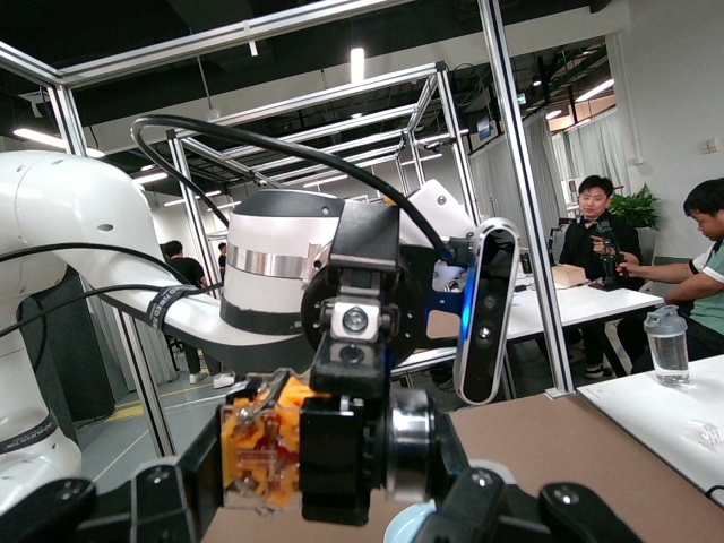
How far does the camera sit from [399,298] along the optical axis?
0.245 meters

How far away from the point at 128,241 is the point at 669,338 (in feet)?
4.158

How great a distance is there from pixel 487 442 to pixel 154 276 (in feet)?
3.105

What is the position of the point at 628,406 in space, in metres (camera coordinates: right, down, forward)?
(0.667, 0.338, 1.097)

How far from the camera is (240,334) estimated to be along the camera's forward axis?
31.4cm

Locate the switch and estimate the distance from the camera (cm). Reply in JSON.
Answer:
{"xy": [266, 441], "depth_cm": 12.9}

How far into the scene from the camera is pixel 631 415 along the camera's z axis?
1.053 m

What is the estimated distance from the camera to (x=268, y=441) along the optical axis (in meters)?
0.129

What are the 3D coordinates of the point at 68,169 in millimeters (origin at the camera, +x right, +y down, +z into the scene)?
(-281, -99, 411)

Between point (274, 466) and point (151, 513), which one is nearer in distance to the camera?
point (151, 513)

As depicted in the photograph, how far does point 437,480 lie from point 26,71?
58.84 inches

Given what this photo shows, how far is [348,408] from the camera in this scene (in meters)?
0.130

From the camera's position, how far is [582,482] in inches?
34.07

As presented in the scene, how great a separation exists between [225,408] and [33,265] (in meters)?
0.432

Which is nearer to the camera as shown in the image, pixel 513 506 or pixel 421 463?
pixel 513 506

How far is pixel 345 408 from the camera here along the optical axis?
130 millimetres

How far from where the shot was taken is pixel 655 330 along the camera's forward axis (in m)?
1.158

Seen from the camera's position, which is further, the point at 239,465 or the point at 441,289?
the point at 441,289
